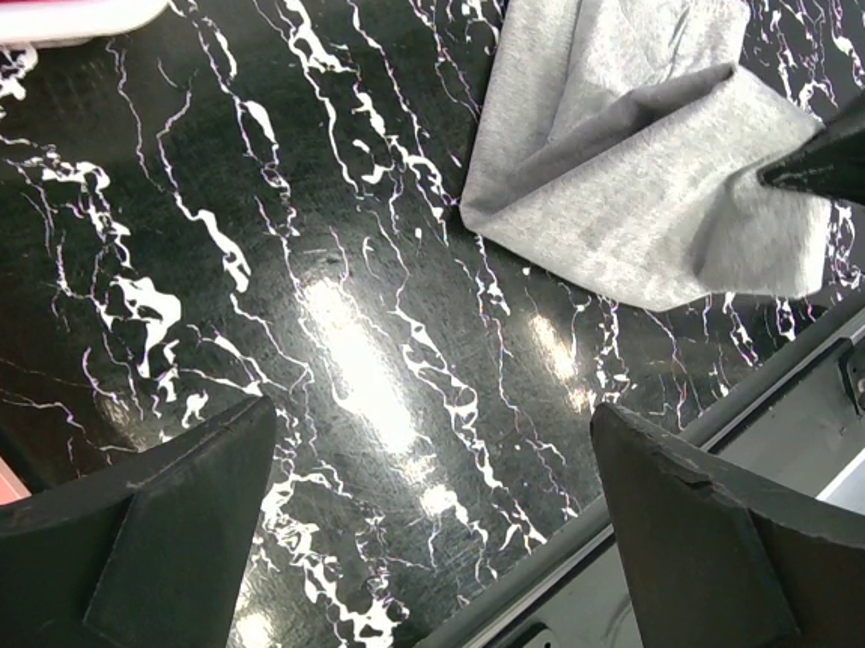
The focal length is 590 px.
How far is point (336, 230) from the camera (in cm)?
38.0
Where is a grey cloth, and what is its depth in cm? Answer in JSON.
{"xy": [625, 140], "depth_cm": 34.8}
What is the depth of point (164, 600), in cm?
9.0
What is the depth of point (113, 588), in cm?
7.6
